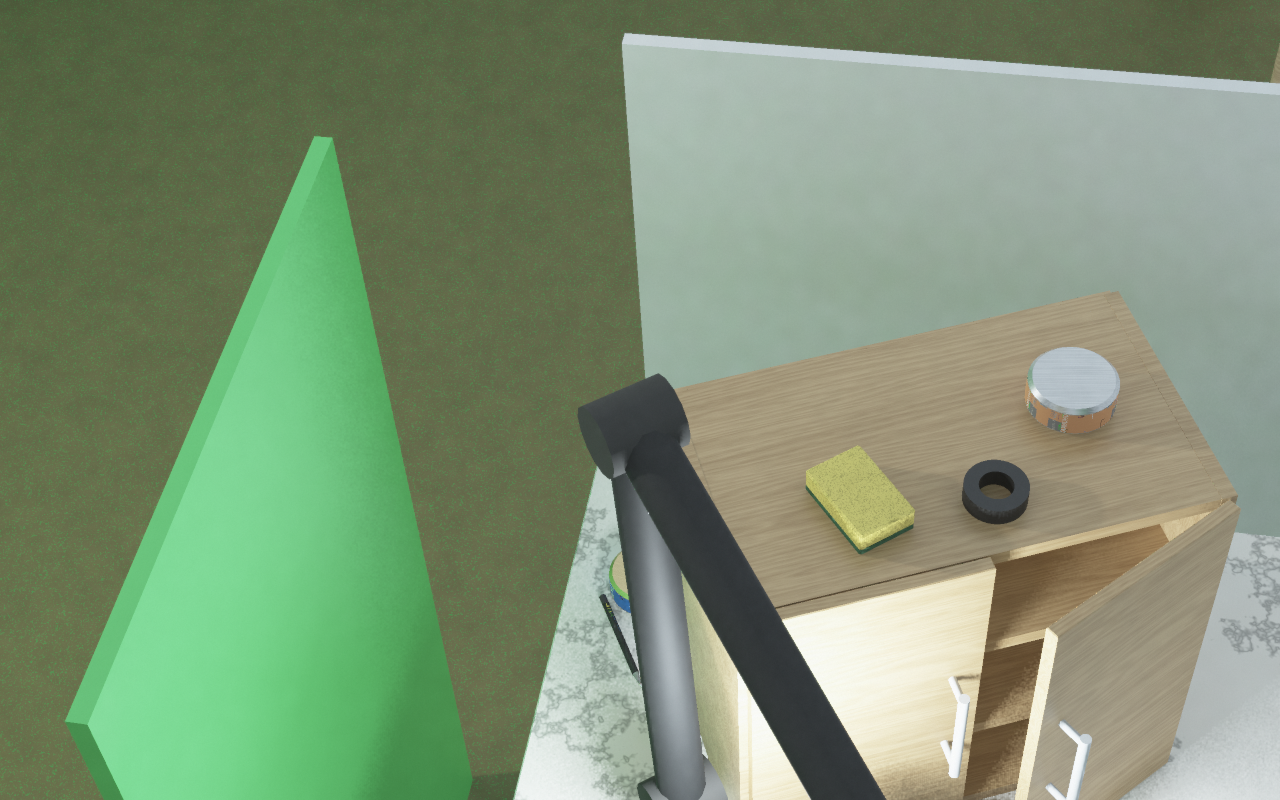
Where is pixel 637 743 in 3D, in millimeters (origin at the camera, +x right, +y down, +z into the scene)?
(-3, 374, 2174)

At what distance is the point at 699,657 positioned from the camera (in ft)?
6.71

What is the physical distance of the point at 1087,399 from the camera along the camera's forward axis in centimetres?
183.8

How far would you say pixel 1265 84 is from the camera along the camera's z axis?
225.8 centimetres

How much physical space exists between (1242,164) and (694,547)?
1.11m

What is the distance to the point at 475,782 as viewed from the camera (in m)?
3.12

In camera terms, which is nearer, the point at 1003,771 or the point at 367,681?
the point at 1003,771

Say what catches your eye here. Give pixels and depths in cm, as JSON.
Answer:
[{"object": "pen", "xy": [620, 638], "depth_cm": 225.6}, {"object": "can", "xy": [1072, 390], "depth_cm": 184.6}]

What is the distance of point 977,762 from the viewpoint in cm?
212.1

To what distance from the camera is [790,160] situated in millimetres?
2452

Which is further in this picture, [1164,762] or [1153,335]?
[1153,335]

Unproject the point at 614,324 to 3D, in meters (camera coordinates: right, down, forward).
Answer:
(-0.048, -0.142, 3.746)

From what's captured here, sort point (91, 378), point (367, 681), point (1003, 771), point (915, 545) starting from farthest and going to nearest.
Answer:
1. point (91, 378)
2. point (367, 681)
3. point (1003, 771)
4. point (915, 545)

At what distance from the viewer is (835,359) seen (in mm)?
1933

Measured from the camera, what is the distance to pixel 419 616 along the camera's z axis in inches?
105.87

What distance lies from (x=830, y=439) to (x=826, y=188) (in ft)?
2.23

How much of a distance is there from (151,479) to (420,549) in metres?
1.07

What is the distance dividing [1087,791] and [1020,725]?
145 mm
